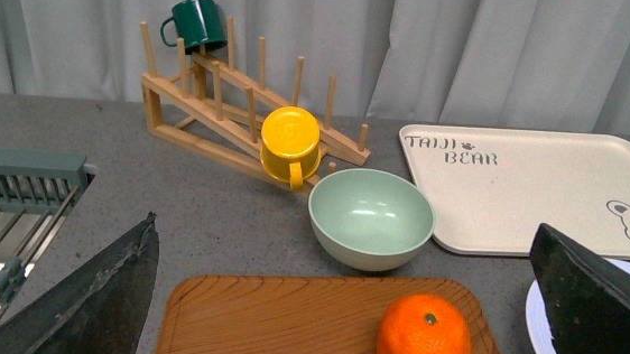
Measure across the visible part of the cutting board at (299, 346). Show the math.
Real size ~ 30.1 cm
Edge pixels: (157, 346), (494, 346)
Size in the image = 494 - 157 = 337 px
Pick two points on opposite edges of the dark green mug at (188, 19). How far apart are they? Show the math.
Real size ~ 7.1 cm
Edge pixels: (184, 1), (196, 49)
Size in the image = sqrt((196 - 184)**2 + (49 - 1)**2) = 49 px
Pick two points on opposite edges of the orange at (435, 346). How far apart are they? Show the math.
Real size ~ 7.1 cm
Edge pixels: (377, 346), (471, 346)
Size in the image = 471 - 377 = 94 px
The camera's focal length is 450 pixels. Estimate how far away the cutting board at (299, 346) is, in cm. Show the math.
Distance = focal length * real size / size in the image = 450 * 30.1 / 337 = 40.2 cm
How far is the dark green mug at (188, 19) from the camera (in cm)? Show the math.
Distance = focal length * real size / size in the image = 450 * 7.1 / 49 = 65.2 cm
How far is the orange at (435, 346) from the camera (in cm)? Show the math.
Distance = focal length * real size / size in the image = 450 * 7.1 / 94 = 34.0 cm
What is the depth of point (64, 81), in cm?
75.5
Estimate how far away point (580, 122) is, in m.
0.768
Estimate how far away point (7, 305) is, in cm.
45.1
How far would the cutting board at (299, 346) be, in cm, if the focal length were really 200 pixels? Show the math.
Distance = focal length * real size / size in the image = 200 * 30.1 / 337 = 17.9 cm
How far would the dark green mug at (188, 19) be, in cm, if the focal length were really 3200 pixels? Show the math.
Distance = focal length * real size / size in the image = 3200 * 7.1 / 49 = 463.7 cm
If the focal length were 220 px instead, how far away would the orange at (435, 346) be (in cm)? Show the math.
Distance = focal length * real size / size in the image = 220 * 7.1 / 94 = 16.6 cm
